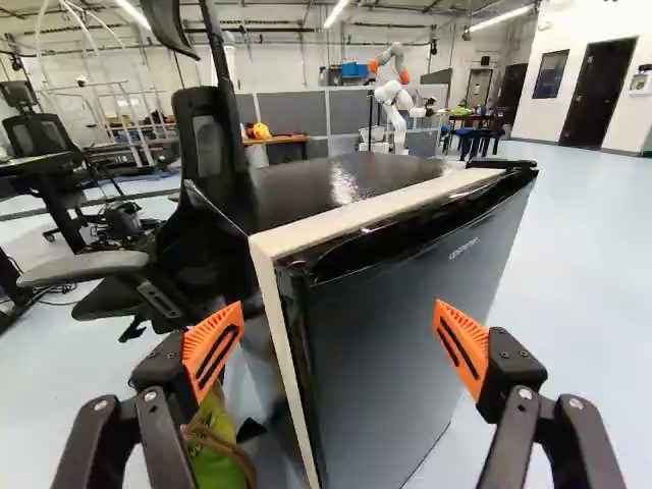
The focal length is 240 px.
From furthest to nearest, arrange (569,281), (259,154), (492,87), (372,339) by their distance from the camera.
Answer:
1. (492,87)
2. (259,154)
3. (569,281)
4. (372,339)

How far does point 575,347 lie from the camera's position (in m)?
1.006

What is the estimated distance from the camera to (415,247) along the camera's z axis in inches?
9.33

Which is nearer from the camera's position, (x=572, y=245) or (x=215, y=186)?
(x=215, y=186)

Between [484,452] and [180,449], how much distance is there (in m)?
0.954

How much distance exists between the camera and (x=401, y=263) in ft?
0.755

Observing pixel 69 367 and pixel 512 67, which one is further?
pixel 512 67

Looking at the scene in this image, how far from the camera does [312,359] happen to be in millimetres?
206

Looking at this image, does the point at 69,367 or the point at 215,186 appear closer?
the point at 215,186

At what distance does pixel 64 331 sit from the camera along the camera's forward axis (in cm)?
121.7

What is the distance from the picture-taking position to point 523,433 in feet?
0.292

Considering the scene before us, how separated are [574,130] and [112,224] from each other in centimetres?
812.8

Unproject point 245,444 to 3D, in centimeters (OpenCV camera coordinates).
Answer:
(-29.0, 60.7, 77.0)

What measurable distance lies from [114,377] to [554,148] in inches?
317.21

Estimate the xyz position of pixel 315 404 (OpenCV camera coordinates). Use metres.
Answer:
(-0.020, 0.148, 0.239)

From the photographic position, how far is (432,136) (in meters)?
3.511

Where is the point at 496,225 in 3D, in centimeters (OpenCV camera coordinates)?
(23.7, -4.3, 35.7)

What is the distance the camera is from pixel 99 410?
0.097m

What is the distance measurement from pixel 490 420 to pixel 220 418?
2.678 ft

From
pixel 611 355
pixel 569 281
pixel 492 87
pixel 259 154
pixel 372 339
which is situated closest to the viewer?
pixel 372 339

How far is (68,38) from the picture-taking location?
387.9 cm

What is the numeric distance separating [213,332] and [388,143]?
304.0cm

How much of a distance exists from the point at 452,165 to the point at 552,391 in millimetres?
956
